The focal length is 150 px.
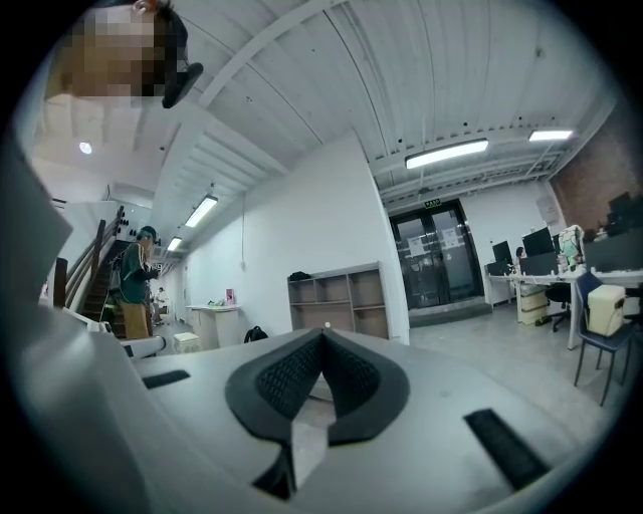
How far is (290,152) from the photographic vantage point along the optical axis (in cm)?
174.6

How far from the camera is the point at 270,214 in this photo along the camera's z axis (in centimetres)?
191.5

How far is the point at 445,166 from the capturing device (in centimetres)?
203.0

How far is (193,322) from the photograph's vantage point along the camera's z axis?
1742 millimetres

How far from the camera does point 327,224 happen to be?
1.47 meters

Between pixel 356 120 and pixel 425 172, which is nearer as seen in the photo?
pixel 356 120

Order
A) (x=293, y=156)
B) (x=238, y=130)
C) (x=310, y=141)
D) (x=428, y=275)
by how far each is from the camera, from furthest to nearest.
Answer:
(x=428, y=275)
(x=293, y=156)
(x=310, y=141)
(x=238, y=130)

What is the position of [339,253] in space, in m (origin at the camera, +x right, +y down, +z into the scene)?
(0.155, 0.016, 1.370)

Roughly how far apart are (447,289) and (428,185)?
94.79 inches

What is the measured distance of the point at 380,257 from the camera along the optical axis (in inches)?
46.71

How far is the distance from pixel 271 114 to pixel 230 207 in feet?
6.31

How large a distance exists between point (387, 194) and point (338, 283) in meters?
2.26

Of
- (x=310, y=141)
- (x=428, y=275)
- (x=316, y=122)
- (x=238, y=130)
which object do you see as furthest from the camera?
(x=428, y=275)

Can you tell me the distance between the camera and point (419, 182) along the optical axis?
2.29m

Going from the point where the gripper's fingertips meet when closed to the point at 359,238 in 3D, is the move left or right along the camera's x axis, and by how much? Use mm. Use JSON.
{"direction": "right", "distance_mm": 332}

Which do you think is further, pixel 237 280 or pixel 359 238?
pixel 237 280

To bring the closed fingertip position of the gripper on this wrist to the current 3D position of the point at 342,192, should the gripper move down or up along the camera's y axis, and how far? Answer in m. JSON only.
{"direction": "up", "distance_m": 0.648}

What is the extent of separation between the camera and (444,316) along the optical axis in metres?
2.62

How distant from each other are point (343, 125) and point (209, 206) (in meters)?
2.17

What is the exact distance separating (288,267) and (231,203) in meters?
1.99

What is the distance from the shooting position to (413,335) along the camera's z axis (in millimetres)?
2415

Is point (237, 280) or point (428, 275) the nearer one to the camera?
point (237, 280)

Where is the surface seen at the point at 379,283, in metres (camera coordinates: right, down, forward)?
(0.461, 0.258, 1.160)

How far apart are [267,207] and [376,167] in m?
1.69

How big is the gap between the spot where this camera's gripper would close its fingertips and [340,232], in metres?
1.32

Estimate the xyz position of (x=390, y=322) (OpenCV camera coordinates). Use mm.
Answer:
(493, 515, 977)

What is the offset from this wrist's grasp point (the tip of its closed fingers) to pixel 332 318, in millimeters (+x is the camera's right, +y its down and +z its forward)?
(98, 563, 1206)
